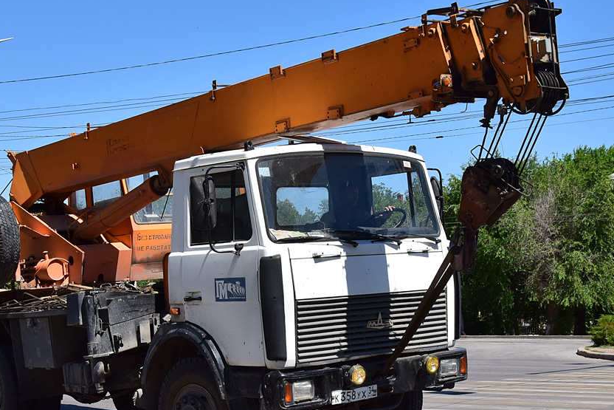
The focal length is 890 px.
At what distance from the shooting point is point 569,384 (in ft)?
50.1

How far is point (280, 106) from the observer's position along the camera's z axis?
8.74 metres

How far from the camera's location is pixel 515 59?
23.8ft

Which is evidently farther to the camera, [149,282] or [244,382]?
[149,282]

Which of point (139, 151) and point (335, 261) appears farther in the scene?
point (139, 151)

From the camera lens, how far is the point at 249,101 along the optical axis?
9.02m

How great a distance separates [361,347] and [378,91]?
7.52ft

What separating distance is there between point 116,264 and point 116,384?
6.49 feet

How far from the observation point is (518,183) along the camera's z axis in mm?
7465

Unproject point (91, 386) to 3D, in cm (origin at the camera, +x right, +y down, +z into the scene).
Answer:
(-214, 181, 876)

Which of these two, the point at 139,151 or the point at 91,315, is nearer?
the point at 91,315

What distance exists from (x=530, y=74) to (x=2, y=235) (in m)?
6.42

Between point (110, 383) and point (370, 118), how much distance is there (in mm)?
3686

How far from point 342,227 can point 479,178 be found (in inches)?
48.3

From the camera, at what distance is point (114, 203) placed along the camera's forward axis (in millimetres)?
10423

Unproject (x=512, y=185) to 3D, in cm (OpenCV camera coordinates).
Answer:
(172, -17, 749)

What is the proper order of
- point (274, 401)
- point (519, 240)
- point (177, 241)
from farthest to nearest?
1. point (519, 240)
2. point (177, 241)
3. point (274, 401)

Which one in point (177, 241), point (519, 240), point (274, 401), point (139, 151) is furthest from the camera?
point (519, 240)

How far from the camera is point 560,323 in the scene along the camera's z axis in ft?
148

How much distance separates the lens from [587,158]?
47.3 metres

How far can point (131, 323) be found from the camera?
348 inches

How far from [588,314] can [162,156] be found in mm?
37473

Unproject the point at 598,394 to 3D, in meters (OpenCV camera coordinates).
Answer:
(4.33, 2.82, 13.36)
